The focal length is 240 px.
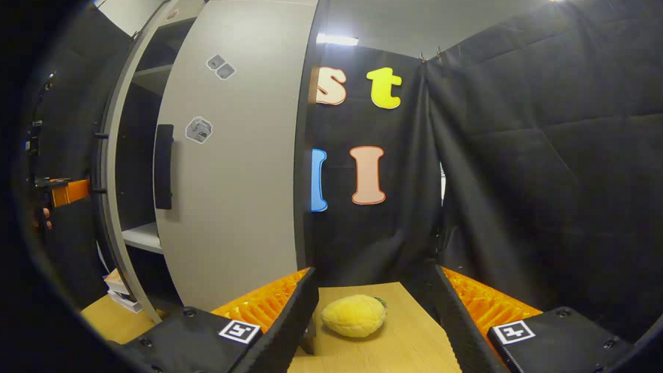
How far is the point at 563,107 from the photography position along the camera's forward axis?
43.9 cm

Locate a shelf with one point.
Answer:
(142,238)

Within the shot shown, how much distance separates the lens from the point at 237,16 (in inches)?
14.76

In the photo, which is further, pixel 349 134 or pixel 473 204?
pixel 349 134

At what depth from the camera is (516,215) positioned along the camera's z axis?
648mm

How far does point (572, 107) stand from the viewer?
0.41m

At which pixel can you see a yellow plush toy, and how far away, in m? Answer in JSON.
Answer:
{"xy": [354, 314], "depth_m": 0.541}

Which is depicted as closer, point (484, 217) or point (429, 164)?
point (484, 217)

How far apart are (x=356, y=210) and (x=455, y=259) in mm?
564

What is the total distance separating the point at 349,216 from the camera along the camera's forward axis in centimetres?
117.5

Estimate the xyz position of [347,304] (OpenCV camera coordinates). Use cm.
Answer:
(2.8, 36.7, 57.8)

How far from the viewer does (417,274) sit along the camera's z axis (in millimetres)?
1138

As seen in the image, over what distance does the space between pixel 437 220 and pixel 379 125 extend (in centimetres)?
64.1

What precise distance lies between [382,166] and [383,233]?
1.312ft

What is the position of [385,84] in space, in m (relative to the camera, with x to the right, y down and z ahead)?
(0.281, -0.643, 1.184)

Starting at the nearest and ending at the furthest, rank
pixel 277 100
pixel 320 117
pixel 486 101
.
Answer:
pixel 277 100
pixel 486 101
pixel 320 117

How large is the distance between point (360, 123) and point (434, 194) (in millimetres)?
566

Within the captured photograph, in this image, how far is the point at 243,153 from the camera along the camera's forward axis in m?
0.40

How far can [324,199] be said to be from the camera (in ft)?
3.78
